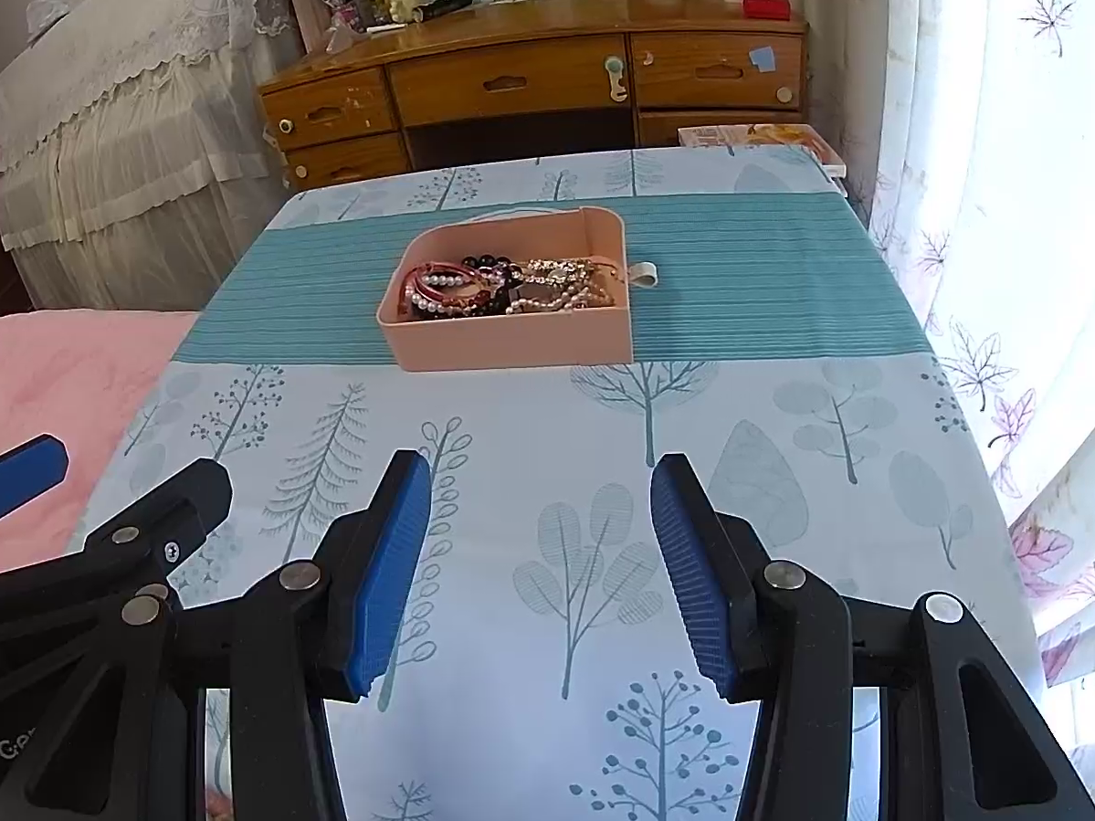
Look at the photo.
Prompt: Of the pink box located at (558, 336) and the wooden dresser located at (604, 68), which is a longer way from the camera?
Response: The wooden dresser

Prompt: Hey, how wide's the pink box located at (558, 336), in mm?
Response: 203 mm

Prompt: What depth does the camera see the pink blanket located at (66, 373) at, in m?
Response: 0.767 m

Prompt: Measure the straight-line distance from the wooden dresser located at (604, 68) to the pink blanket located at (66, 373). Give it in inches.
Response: 47.3 in

